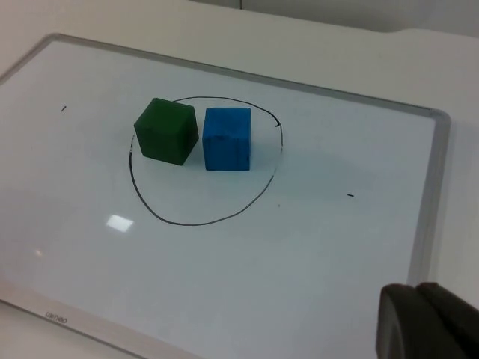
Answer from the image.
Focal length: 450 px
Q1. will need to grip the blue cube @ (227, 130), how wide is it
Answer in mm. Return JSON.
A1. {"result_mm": 50}

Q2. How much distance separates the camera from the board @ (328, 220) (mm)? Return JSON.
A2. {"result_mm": 466}

